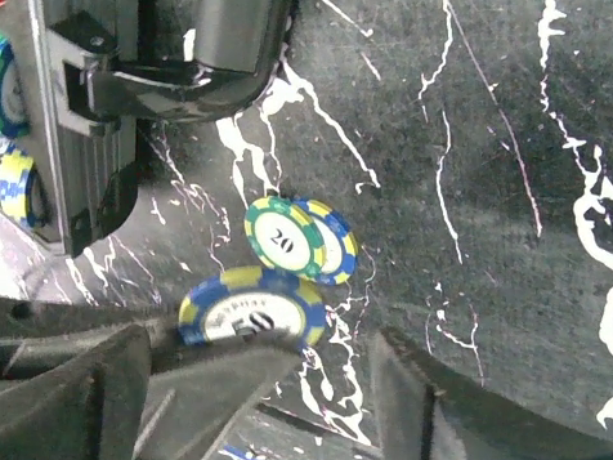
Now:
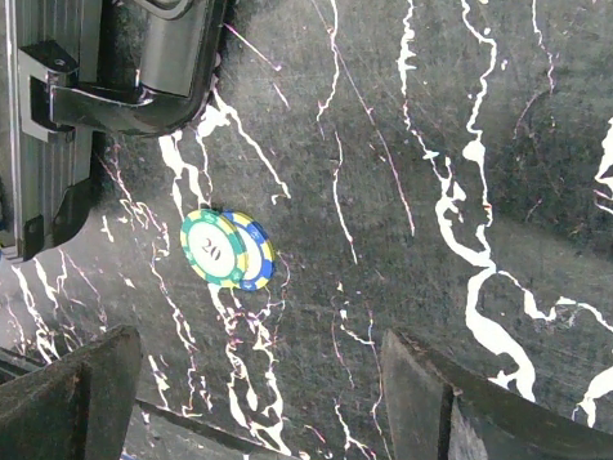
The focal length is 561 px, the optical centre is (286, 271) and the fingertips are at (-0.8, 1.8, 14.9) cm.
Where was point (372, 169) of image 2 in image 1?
[491, 158]
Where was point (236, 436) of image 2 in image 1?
[308, 421]
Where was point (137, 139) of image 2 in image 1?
[190, 121]
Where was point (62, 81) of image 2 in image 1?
[102, 66]
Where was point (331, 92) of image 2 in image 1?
[440, 63]
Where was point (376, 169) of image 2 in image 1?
[496, 158]
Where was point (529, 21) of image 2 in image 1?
out of view
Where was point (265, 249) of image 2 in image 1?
[347, 242]
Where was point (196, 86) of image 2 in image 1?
[263, 60]
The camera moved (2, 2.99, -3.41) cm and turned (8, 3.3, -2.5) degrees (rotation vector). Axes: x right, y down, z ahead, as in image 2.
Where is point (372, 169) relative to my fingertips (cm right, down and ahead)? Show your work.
In image 1: (491, 158)
Lens distortion: small
With the camera's turn undone = (491, 158) rotated by (-8, -3.3, 2.5) degrees = (455, 247)
Shift in x = 455 - 372 = 83 px
Pixels from centre = 455 - 286 = 169 px
Depth = (focal length · move right - pixels from centre · move ahead) / shift = (561 · 2 - 169 · (-3.41)) / 83 = (1122 - (-576.29)) / 83 = 1698.29 / 83 = 20.5 cm
Right of the camera = (x - centre x) · depth / focal length = (372 - 286) · 20.5 / 561 = 3.1 cm
Down from the camera = (y - centre y) · depth / focal length = (169 - 271) · 20.5 / 561 = -3.7 cm
Offset = (right, down, depth) - fingertips = (3.1, -3.7, 20.5) - (-0.8, 1.8, 14.9) = (3.9, -5.5, 5.6) cm
Between the fingers? no
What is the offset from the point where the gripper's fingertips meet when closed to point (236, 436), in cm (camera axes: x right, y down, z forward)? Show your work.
In image 1: (308, 421)
Lens distortion: small
With the camera's turn undone = (308, 421) rotated by (-8, -3.3, 2.5) degrees = (267, 509)
Shift in y = 509 - 436 = 73 px
Pixels from centre = 509 - 271 = 238 px
Depth = (focal length · move down - pixels from centre · move ahead) / shift = (561 · 2.99 - 238 · (-3.41)) / 73 = (1677.39 - (-811.58)) / 73 = 2488.97 / 73 = 34.1 cm
Right of the camera = (x - centre x) · depth / focal length = (236 - 286) · 34.1 / 561 = -3.0 cm
Down from the camera = (y - centre y) · depth / focal length = (436 - 271) · 34.1 / 561 = 10.0 cm
Offset = (right, down, depth) - fingertips = (-3.0, 10.0, 34.1) - (-0.8, 1.8, 14.9) = (-2.2, 8.2, 19.2) cm
Between the fingers? no
